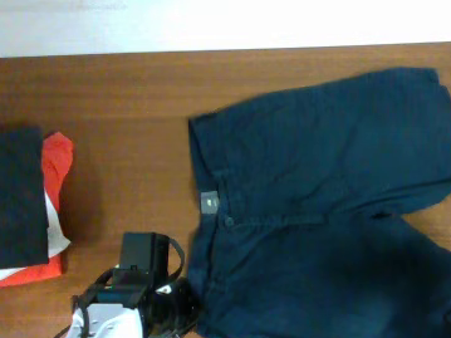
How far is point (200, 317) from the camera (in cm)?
79.7
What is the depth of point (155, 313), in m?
0.642
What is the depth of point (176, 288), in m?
0.811
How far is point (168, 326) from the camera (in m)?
0.746
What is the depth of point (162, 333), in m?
0.753
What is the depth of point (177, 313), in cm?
76.8
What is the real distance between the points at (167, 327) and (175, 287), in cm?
8.0
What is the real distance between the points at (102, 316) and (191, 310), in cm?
22.2
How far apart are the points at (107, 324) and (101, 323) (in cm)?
0.6
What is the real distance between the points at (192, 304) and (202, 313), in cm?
1.9
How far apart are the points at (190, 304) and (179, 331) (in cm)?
3.9
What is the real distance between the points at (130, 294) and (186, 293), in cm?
18.6
